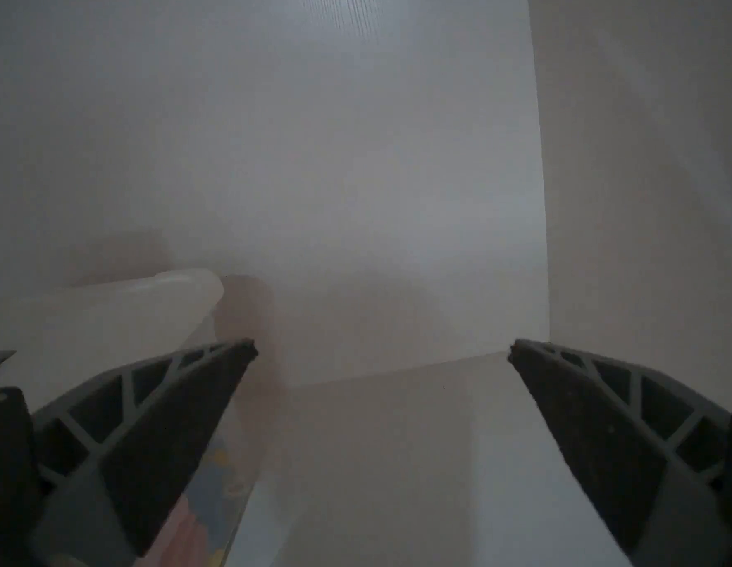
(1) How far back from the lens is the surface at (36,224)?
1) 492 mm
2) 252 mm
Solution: 1) 492 mm
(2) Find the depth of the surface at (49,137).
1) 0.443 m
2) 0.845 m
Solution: 1) 0.443 m
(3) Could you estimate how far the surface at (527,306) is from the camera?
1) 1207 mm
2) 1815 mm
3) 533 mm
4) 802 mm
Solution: 3) 533 mm
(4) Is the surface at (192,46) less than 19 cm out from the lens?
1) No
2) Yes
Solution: 1) No
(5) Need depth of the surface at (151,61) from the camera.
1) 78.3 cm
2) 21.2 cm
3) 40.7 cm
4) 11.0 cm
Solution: 3) 40.7 cm
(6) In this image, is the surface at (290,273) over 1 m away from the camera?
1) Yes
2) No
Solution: 2) No
